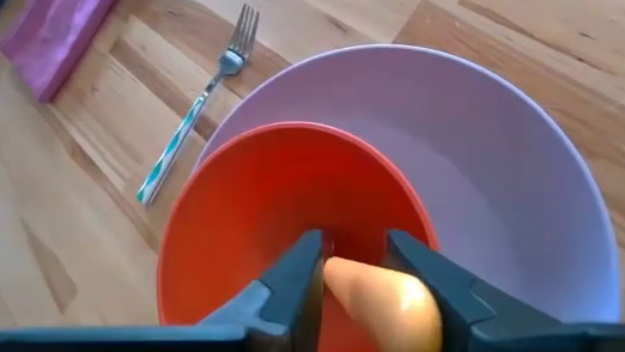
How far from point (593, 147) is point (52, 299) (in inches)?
17.78

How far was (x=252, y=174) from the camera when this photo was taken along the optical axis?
0.215 meters

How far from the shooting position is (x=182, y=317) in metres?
0.205

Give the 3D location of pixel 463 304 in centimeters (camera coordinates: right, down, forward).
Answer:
(2.6, 2.2, 6.5)

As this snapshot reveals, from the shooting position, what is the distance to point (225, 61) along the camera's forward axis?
31.7cm

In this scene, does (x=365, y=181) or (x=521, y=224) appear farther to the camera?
(x=521, y=224)

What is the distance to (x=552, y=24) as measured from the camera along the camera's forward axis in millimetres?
221

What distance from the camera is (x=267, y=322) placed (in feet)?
0.195

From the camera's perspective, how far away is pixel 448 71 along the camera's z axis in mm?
224

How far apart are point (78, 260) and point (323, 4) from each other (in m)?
0.314

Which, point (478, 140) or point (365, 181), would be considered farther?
point (478, 140)

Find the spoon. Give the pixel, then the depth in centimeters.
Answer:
(392, 310), 7.3 centimeters

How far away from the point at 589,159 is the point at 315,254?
189mm

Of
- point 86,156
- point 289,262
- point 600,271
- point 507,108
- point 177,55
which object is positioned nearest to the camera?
point 289,262

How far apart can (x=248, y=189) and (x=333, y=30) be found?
0.457 ft

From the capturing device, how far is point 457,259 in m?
0.223

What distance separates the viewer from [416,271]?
0.080 meters

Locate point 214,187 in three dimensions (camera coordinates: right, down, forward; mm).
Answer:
(-53, 6, 211)
